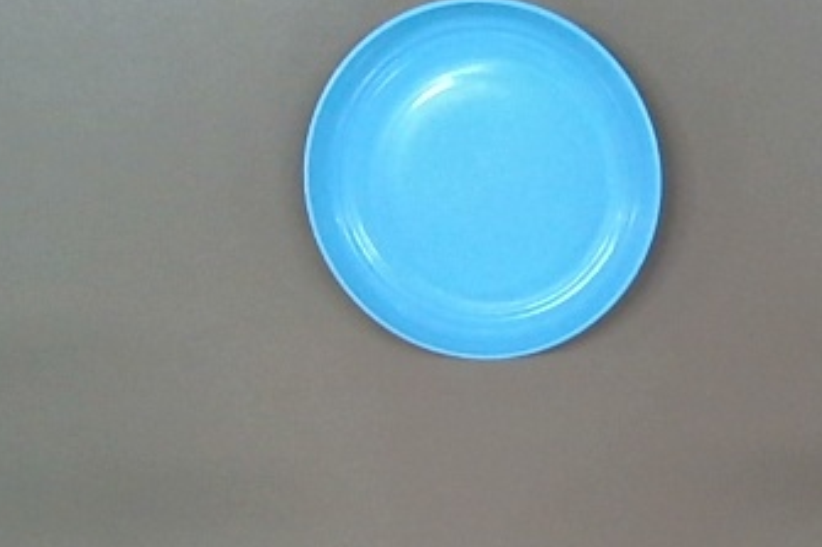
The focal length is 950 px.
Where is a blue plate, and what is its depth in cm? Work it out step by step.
Position in the image: (482, 153)
Edges: (305, 177), (661, 177)
Size in the image = 661 - 305 = 356 px
True size ≈ 19.8 cm
Distance from the camera = focal length · true size / size in the image = 950 · 19.8 / 356 = 52.8 cm
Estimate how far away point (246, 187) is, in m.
0.554
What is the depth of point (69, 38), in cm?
53.4
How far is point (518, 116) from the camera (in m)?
0.531
